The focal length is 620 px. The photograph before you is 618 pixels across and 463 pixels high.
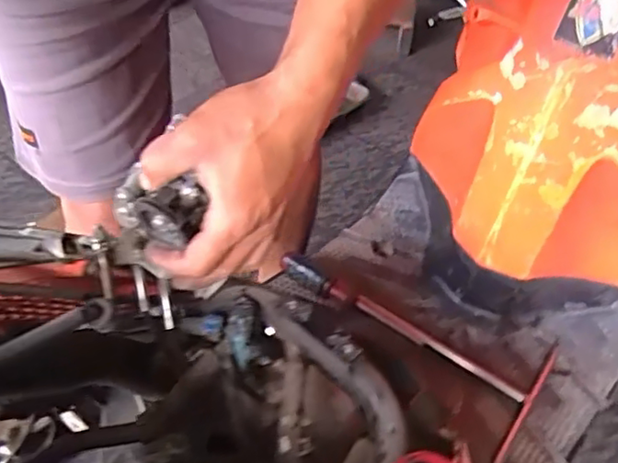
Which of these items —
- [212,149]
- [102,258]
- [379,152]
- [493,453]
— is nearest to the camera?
[212,149]

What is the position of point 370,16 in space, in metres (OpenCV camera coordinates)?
(0.037, -0.130, 0.377)

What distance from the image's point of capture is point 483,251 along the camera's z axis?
27.60 inches

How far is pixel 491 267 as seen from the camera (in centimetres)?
70.8

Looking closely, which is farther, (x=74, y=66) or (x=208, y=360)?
(x=74, y=66)

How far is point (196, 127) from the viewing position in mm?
358

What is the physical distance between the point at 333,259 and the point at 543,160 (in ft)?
0.938

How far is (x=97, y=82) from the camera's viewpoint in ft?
1.799

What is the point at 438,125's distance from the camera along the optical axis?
811 mm

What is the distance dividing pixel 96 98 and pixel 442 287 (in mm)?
452

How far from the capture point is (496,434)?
0.635 m

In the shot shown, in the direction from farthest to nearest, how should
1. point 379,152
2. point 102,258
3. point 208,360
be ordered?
point 379,152
point 208,360
point 102,258

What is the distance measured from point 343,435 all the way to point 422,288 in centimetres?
32.9

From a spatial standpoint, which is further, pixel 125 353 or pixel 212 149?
pixel 125 353

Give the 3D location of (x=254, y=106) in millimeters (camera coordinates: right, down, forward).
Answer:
(-32, -74, 367)

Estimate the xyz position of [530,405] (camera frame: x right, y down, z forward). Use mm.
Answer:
(235, 185, 664)

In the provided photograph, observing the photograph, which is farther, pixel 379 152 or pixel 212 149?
pixel 379 152

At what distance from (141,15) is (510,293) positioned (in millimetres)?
492

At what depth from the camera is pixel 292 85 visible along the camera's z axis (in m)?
0.367

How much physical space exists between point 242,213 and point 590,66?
14.61 inches

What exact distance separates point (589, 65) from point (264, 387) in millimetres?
399

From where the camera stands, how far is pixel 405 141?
4.792 ft

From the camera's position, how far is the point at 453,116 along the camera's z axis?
794 millimetres
